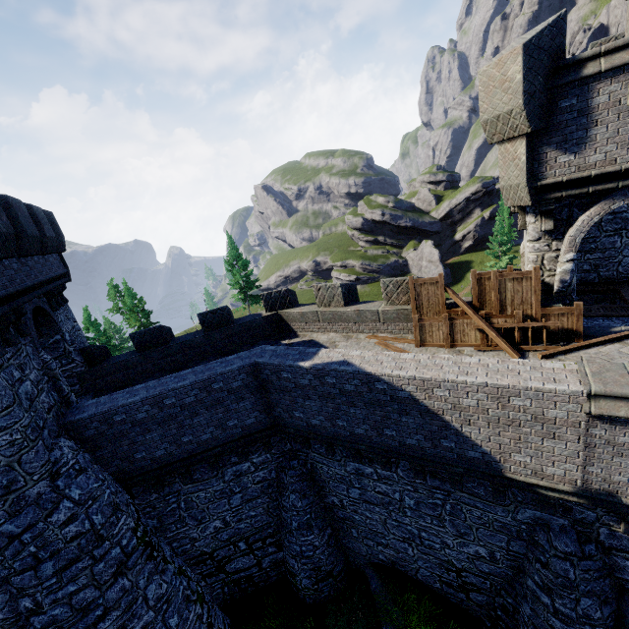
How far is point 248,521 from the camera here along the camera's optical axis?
1256 cm

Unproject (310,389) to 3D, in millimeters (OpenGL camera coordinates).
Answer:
(-133, -2260, -9453)

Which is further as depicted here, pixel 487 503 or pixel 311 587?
pixel 311 587

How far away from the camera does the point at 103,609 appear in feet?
26.8

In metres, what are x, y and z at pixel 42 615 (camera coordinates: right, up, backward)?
(-6.67, -7.39, -7.71)

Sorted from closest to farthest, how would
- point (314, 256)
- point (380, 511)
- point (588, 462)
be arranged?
point (588, 462) < point (380, 511) < point (314, 256)

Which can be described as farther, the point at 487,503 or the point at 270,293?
the point at 270,293

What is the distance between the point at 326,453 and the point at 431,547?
4.54 m

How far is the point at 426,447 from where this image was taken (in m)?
8.15

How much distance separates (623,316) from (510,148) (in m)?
6.21

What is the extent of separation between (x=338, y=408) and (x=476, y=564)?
656 centimetres

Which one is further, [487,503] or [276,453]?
[276,453]

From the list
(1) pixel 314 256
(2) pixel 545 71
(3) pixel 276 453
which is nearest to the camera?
(2) pixel 545 71

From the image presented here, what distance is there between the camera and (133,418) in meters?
9.77

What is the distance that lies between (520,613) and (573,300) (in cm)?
904

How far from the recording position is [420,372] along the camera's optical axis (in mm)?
7414

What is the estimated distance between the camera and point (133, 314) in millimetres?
47969

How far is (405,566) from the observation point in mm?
11516

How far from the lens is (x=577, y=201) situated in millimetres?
8305

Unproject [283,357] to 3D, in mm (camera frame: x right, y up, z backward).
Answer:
(-972, -1342, -9875)

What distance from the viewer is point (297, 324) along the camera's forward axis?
14.1 metres

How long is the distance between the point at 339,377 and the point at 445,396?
2.73m

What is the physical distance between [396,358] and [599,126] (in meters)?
7.08
